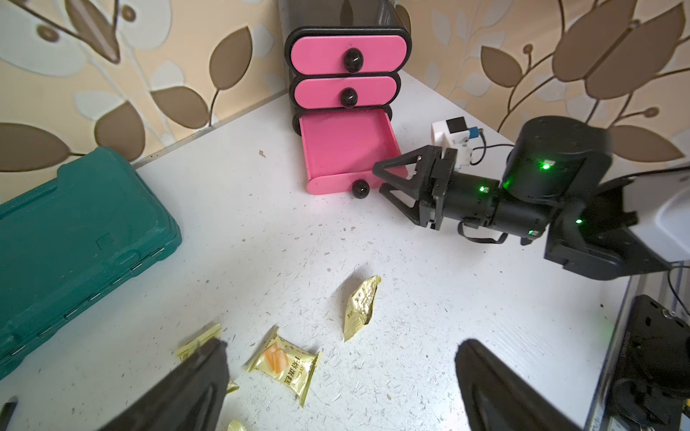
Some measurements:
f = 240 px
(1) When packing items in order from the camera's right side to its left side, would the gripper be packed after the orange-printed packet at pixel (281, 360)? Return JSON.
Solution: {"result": "no"}
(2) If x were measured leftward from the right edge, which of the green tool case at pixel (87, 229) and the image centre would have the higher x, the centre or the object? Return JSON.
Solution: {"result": "the object"}
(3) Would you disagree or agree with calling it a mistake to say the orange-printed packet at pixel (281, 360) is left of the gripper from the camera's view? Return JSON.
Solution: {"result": "disagree"}
